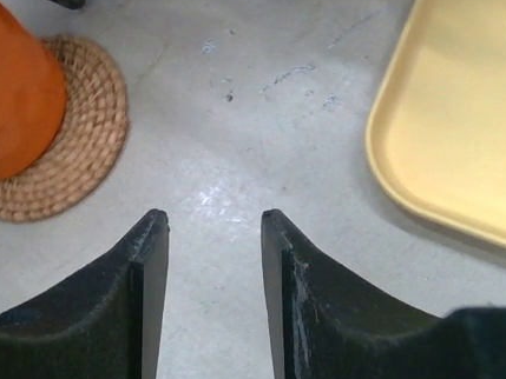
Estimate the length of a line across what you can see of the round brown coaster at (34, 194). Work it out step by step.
Real span ≈ 10.2 cm
Edges: (11, 220), (106, 53)
Span in the image = √((106 - 11)² + (220 - 53)²) = 192 px
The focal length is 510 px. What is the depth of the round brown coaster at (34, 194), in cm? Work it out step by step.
Depth = focal length · real span / span in the image = 510 · 10.2 / 192 = 27.1 cm
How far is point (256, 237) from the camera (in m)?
0.23
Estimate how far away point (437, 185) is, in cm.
21.4
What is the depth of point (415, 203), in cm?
21.4
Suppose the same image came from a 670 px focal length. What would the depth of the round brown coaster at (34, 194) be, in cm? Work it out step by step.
Depth = focal length · real span / span in the image = 670 · 10.2 / 192 = 35.6 cm
